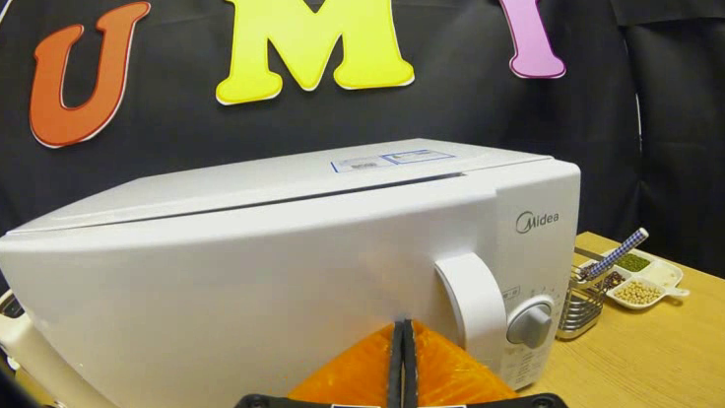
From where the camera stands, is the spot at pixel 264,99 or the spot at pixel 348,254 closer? The nearer one is the spot at pixel 348,254.
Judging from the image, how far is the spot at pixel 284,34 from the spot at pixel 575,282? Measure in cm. ~57.2 cm
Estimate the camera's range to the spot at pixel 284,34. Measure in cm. It's roughly 44.4 cm from the lens.
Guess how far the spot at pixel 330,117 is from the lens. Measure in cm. I'd estimate 48.9 cm.
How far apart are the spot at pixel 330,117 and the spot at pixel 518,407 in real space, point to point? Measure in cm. 49.1 cm
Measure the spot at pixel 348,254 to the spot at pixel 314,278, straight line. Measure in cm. Roughly 1.8 cm in a straight line.
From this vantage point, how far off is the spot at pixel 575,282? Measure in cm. It's 25.4 cm away.
